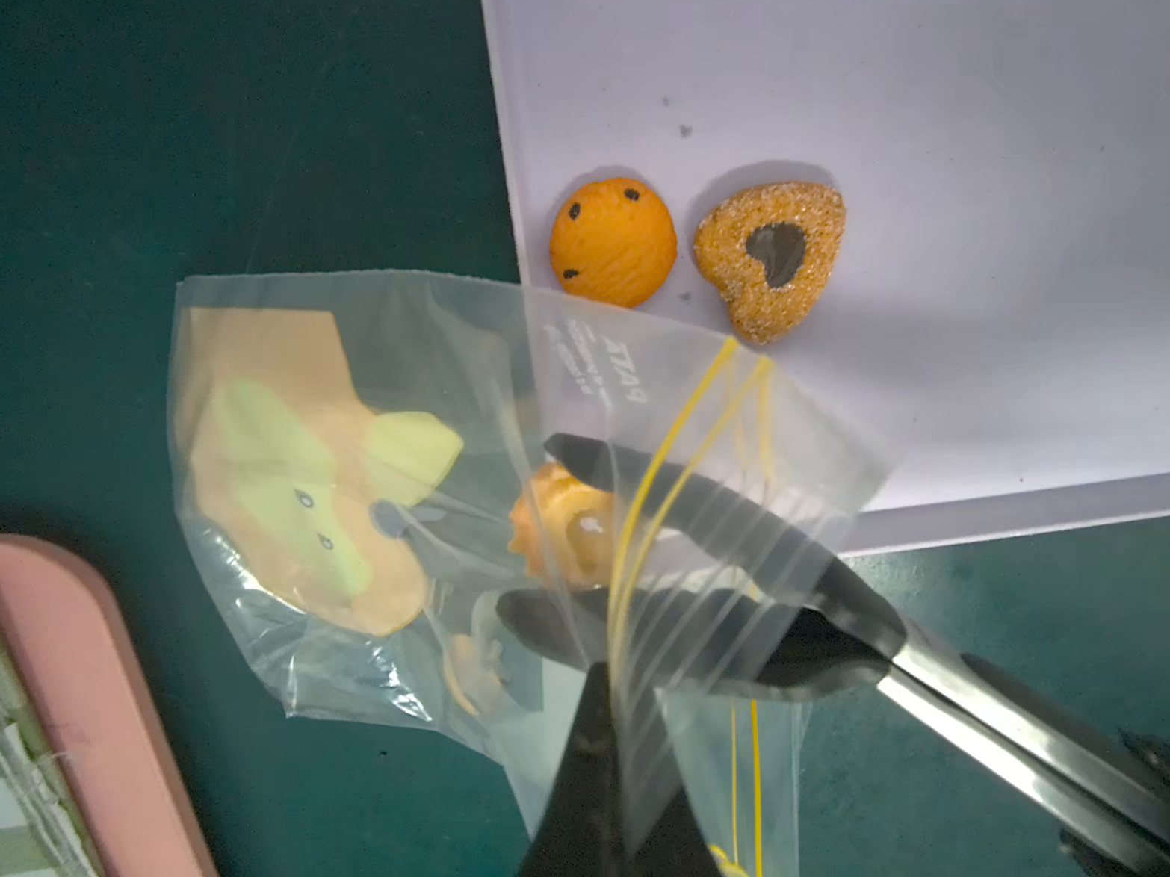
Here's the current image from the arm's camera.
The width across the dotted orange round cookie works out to four centimetres.
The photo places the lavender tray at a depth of eighteen centimetres.
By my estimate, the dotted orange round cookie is seventeen centimetres from the camera.
